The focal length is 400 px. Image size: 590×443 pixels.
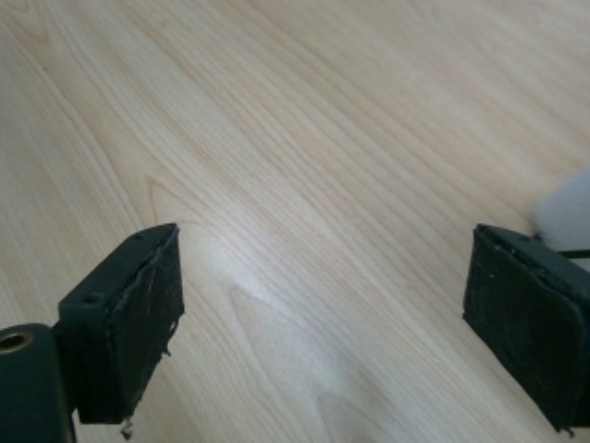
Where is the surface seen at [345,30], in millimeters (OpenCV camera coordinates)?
(35, -133, 279)

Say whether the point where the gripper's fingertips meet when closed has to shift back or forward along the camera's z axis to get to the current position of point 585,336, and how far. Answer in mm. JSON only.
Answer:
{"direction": "back", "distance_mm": 48}

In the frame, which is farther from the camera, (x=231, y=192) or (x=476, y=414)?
(x=231, y=192)

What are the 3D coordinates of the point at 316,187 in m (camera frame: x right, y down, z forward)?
(0.011, -0.018, 0.208)

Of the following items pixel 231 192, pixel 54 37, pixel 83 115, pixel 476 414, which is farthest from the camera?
pixel 54 37

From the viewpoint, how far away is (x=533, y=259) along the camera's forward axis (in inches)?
3.07

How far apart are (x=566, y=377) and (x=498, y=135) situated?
195mm

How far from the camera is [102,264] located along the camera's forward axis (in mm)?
77

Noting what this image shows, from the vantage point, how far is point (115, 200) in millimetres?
198

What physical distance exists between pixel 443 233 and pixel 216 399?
0.420 feet

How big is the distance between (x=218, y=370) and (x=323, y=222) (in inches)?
3.26

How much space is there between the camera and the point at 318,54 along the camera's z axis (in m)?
0.263

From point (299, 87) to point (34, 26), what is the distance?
18.9 centimetres

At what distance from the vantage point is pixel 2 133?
0.218 m

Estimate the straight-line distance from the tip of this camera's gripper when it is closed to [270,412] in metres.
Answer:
0.080

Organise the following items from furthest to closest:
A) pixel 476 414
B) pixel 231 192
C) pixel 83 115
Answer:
pixel 83 115
pixel 231 192
pixel 476 414

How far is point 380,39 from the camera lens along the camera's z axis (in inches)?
10.82

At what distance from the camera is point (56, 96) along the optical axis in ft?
0.769

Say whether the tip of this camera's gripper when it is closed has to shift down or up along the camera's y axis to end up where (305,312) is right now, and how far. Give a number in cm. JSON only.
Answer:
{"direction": "down", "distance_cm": 3.3}

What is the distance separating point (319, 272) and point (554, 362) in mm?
118

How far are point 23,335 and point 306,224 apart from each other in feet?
0.467

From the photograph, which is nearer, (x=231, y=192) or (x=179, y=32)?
(x=231, y=192)

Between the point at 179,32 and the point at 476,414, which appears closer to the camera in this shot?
the point at 476,414

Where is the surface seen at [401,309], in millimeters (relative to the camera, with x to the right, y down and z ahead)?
(46, 38, 176)

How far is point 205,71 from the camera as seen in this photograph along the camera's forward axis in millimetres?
251

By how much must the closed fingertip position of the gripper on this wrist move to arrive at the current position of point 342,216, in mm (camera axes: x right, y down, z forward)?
(16, -9, 87)

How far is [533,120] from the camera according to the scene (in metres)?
0.240
